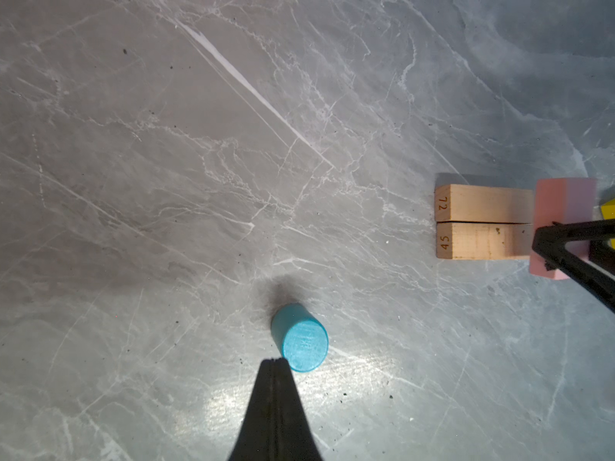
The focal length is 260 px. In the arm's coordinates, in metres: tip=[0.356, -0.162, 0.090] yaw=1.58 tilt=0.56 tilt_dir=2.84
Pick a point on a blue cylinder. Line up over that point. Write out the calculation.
Blue cylinder: at (298, 332)
Where the gripper would land: (250, 317)
Error right in the picture ≈ 0.024 m
Error up in the picture ≈ -0.002 m
Picture right, in the arm's axes = (cos(yaw), sin(yaw)) = (cos(1.58), sin(1.58)) = (-0.009, 1.000)
Picture up, in the arm's axes = (-sin(yaw), cos(yaw)) = (-1.000, -0.009)
Move = error right × picture right + error up × picture up = 0.024 × (-0.009, 1.000) + (-0.002) × (-1.000, -0.009) = (0.002, 0.024) m
New position = tip + move = (0.356, -0.162) + (0.002, 0.024) = (0.358, -0.138) m
Length of the move = √(0.002² + 0.024²) = 0.024 m
Lined up before moving (within 0.02 m)? 0.024 ≥ 0.02, so no
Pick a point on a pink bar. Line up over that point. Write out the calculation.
Pink bar: at (564, 196)
Where the gripper would land: (250, 317)
Error right in the picture ≈ 0.190 m
Error up in the picture ≈ 0.071 m
Picture right, in the arm's axes = (cos(yaw), sin(yaw)) = (cos(1.58), sin(1.58)) = (-0.009, 1.000)
Picture up, in the arm's axes = (-sin(yaw), cos(yaw)) = (-1.000, -0.009)
Move = error right × picture right + error up × picture up = 0.190 × (-0.009, 1.000) + 0.071 × (-1.000, -0.009) = (-0.073, 0.189) m
New position = tip + move = (0.356, -0.162) + (-0.073, 0.189) = (0.283, 0.027) m
Length of the move = √((-0.073)² + 0.189²) = 0.203 m
Lined up before moving (within 0.02 m)? 0.203 ≥ 0.02, so no
